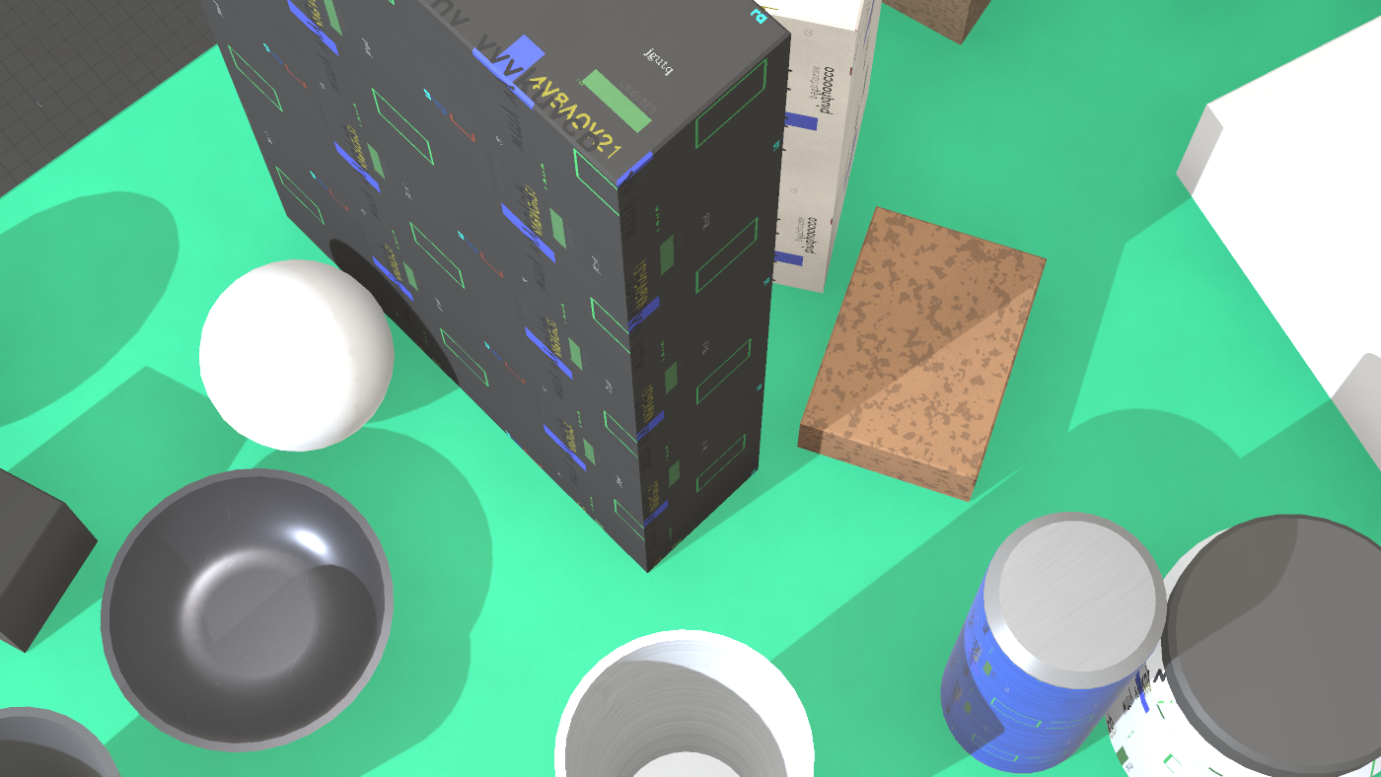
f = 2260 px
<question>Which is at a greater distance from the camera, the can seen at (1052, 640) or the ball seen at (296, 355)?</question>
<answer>the ball</answer>
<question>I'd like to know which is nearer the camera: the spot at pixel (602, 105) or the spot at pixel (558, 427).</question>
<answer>the spot at pixel (602, 105)</answer>
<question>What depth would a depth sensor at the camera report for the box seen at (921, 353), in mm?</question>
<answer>about 794 millimeters</answer>
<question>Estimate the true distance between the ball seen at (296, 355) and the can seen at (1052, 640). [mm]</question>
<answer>about 271 millimeters</answer>
